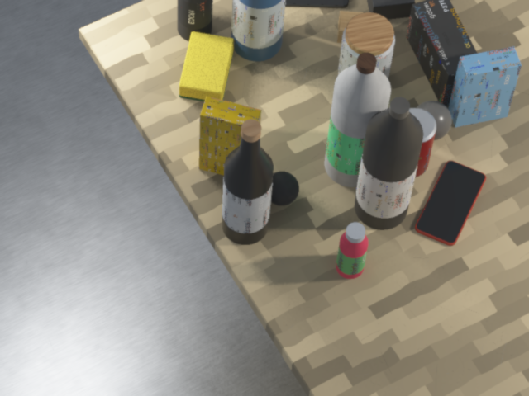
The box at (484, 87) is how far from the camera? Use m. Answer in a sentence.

The distance between the camera and the box at (484, 87) comes out to 3.20 meters.

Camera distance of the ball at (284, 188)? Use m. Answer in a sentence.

The depth of the ball at (284, 188) is 3.17 meters.

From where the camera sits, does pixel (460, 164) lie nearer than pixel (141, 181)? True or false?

true

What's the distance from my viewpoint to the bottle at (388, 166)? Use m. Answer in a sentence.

The distance between the lens and the bottle at (388, 166) is 3.02 meters.

